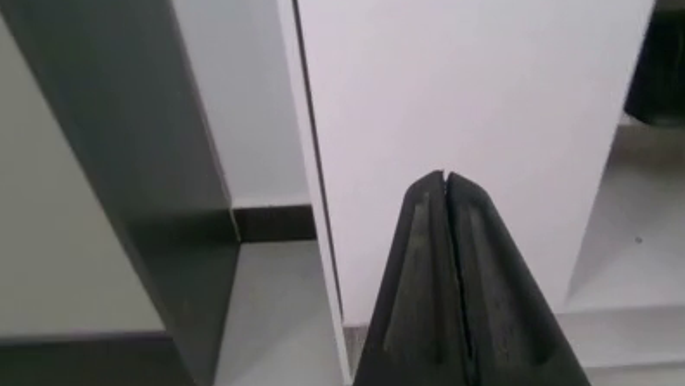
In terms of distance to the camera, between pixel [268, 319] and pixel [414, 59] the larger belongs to pixel [268, 319].
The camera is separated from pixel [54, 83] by 43.3cm.
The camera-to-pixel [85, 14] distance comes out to 48.5cm.
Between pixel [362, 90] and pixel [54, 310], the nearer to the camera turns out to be pixel [362, 90].
